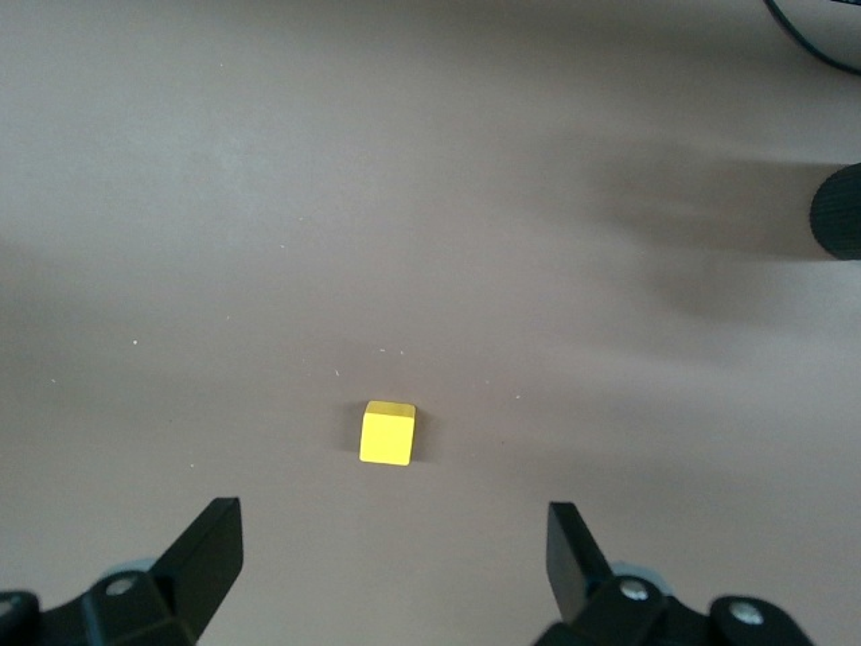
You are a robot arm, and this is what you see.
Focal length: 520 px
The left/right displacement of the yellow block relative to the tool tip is 0.028 m to the left.
